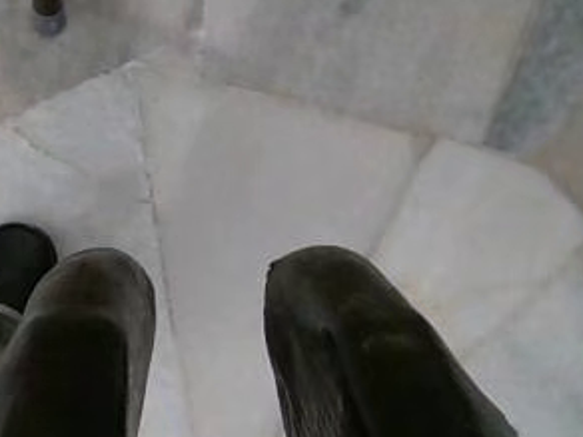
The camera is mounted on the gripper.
camera-to-point (344, 420) distance:
0.07 m
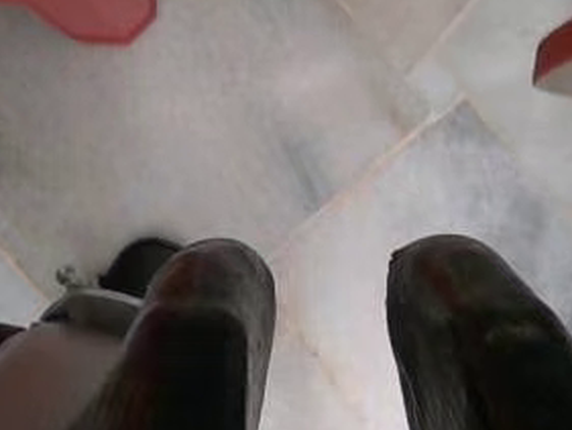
camera-to-marble floor near (251, 123) distance:
0.64 m
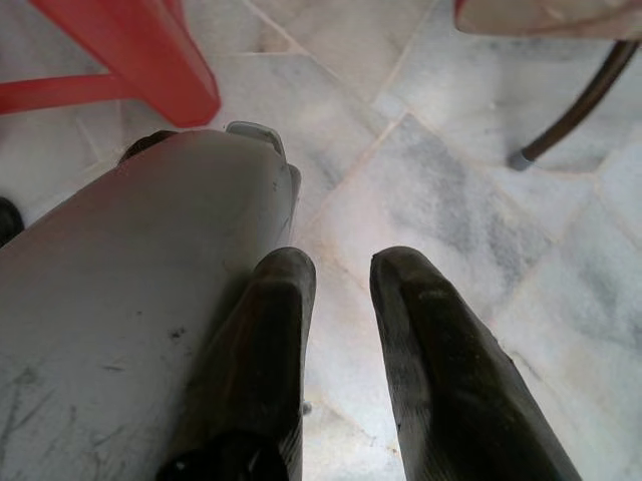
camera-to-marble floor near (471, 219) distance:
0.56 m
